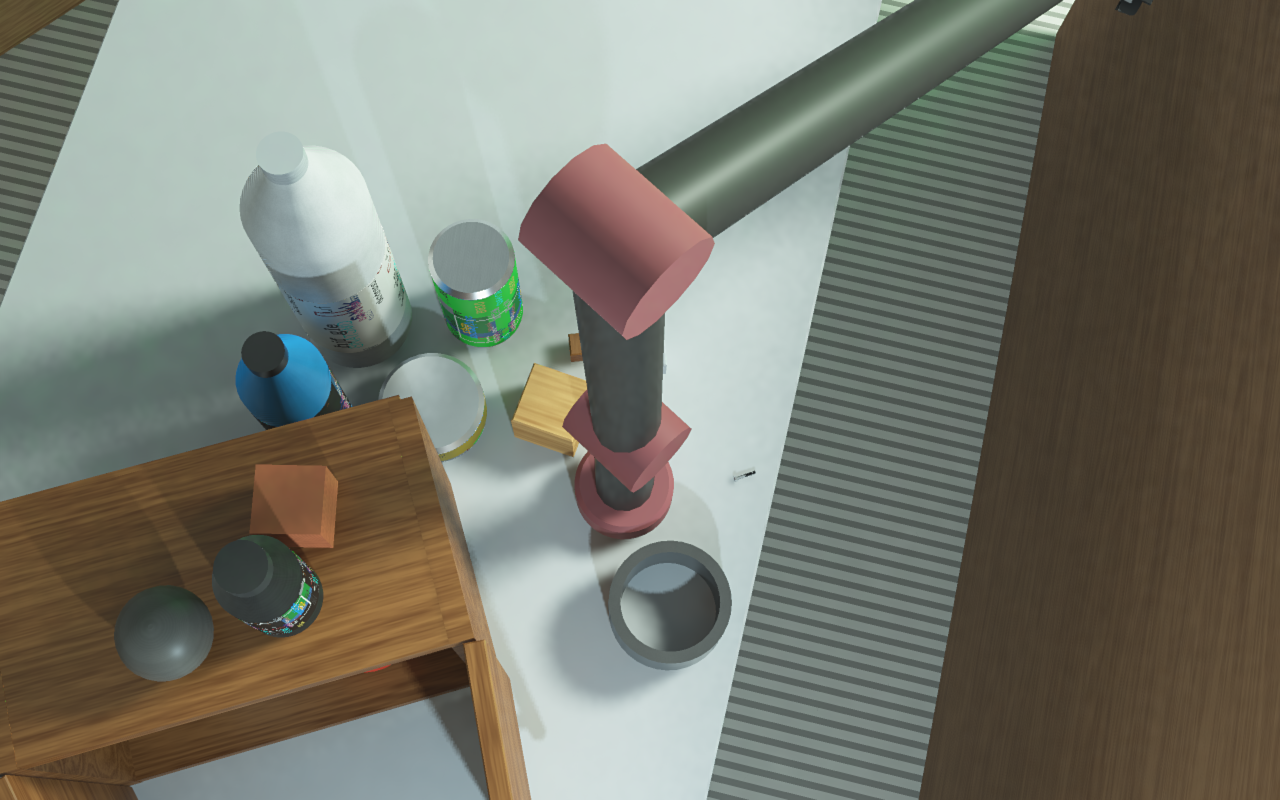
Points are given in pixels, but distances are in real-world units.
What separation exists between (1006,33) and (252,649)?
577 millimetres

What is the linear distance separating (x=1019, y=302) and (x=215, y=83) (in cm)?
105.5

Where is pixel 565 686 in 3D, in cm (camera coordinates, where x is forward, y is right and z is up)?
(114.8, -5.8, -22.3)

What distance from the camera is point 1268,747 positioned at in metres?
0.843

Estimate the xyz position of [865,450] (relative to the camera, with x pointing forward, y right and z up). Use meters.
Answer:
(1.903, 0.291, -0.065)

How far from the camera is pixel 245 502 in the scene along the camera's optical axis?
931 millimetres

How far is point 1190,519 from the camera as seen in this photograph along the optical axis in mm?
1061

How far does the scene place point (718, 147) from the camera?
0.681m

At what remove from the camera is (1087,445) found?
1.391 metres

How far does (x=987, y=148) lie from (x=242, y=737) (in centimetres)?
134.2

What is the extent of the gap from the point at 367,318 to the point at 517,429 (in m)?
0.149

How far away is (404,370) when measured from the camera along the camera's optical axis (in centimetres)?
118.1

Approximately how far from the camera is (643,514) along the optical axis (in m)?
1.152

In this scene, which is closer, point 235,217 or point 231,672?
point 231,672

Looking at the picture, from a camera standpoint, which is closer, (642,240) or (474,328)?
(642,240)

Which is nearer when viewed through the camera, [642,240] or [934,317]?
[642,240]

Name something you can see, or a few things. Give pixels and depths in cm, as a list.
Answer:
- cube [547,409]: 115.8 cm

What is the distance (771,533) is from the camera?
1870mm
